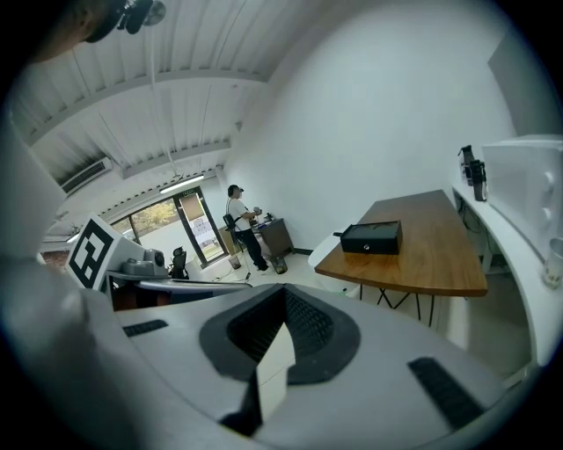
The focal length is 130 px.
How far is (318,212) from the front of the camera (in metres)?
1.71

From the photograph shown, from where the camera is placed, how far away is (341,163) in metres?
1.21

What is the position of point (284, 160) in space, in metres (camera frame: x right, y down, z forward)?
(0.000, -0.860, 1.756)

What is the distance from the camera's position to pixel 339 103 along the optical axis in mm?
926

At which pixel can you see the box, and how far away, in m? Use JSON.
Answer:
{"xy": [371, 237], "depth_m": 0.453}

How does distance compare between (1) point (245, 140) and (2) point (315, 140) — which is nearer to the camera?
(2) point (315, 140)

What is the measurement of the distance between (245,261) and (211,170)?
307.7cm

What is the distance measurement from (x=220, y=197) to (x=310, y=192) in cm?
343.4

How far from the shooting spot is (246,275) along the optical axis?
234.2cm

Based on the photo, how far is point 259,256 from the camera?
87.20 inches

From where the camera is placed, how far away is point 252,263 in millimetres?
2865

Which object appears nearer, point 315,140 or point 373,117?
point 373,117

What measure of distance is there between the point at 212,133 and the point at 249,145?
879mm

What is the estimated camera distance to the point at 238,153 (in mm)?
2612

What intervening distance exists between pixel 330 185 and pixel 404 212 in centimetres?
86.7

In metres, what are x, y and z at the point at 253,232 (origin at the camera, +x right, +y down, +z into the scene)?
(-0.545, 0.186, 2.318)

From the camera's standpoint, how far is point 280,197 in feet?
7.12
